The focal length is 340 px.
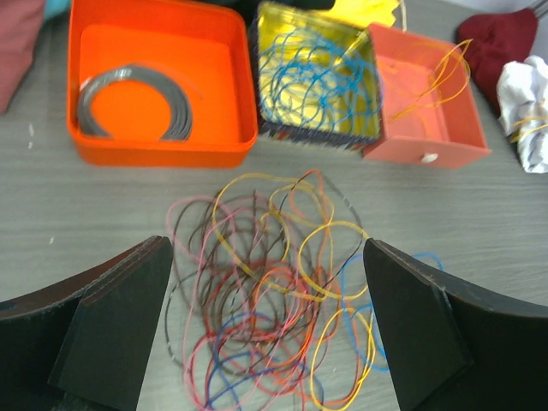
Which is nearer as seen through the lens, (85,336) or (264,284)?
(85,336)

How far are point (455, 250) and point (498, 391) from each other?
48.6cm

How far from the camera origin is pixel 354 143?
17.44 inches

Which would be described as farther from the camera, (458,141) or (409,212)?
(458,141)

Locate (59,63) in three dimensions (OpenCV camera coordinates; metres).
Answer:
(-0.239, -0.159, 0.369)

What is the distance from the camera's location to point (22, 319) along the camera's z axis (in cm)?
6.1

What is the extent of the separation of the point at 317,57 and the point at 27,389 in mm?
510

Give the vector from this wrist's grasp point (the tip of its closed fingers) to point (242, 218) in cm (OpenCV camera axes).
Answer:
(-3.4, -0.5, 24.1)

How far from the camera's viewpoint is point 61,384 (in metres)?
0.072

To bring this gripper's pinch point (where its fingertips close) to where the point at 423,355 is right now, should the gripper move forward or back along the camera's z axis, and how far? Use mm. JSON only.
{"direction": "back", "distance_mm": 57}

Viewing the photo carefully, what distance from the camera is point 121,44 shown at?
39.8 cm

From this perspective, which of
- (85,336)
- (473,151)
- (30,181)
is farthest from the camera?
(473,151)

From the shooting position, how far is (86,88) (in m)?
0.359

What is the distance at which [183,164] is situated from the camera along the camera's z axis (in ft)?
1.240

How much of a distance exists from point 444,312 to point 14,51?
0.415 m

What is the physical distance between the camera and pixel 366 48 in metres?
0.478

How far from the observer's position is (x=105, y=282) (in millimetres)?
93

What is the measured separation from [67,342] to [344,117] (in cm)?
45.8

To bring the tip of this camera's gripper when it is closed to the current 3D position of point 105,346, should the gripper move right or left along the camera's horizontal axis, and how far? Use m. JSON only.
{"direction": "left", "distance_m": 0.043}

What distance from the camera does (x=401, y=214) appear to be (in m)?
0.478

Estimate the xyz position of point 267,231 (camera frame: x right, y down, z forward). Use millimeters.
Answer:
(-8, 28, 396)

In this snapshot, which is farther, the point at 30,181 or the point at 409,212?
the point at 409,212

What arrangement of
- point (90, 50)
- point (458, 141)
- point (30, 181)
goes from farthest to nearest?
1. point (458, 141)
2. point (90, 50)
3. point (30, 181)

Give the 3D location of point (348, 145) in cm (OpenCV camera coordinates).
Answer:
(9.9, -8.3, 45.3)

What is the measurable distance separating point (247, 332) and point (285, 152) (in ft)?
0.736

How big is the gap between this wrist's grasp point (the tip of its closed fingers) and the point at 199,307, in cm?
22.7

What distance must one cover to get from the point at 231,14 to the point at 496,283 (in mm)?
532
